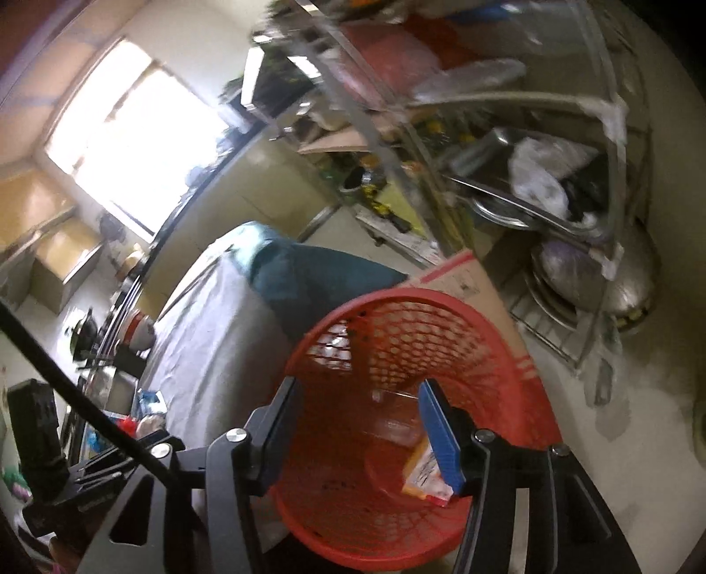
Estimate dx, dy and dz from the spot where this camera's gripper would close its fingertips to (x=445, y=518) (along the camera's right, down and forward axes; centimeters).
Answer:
(7.1, 13.2, 3.6)

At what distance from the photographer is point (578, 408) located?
455 millimetres

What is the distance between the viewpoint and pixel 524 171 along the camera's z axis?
30.4cm

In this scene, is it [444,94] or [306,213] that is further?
[306,213]

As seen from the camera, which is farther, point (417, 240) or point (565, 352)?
point (417, 240)

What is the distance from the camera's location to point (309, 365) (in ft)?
0.946

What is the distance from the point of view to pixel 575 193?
0.226m

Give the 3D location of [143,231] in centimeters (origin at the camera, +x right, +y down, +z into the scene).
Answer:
(-180.0, -67.1, 168.5)

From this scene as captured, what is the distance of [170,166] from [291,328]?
221.9 cm

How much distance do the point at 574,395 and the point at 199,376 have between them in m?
0.753

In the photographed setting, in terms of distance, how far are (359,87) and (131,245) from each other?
2.285 m

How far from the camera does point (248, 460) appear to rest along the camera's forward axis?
0.226ft

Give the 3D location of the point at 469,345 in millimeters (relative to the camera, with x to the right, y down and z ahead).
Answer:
(96, 29, 218)

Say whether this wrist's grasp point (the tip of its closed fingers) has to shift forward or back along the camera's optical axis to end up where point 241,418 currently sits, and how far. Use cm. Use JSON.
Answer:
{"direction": "forward", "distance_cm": 10.3}

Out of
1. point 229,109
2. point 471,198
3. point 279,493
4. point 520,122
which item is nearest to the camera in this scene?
point 279,493

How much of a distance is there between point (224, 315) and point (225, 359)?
0.080 meters

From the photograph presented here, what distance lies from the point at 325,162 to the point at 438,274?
1.367 metres

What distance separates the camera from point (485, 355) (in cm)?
19.6

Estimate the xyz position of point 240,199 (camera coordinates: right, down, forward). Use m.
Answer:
(-0.701, -0.669, 1.424)

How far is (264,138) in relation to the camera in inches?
50.35

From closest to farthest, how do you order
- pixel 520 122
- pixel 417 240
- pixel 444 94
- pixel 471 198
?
pixel 444 94
pixel 471 198
pixel 520 122
pixel 417 240

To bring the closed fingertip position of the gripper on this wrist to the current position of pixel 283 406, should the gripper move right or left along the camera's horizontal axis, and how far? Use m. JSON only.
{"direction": "left", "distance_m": 0.028}

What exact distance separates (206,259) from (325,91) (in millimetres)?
528

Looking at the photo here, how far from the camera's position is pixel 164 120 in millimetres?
1308

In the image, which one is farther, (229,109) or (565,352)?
(229,109)

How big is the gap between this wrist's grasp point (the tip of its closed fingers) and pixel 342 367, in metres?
0.179

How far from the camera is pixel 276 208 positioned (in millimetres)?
1543
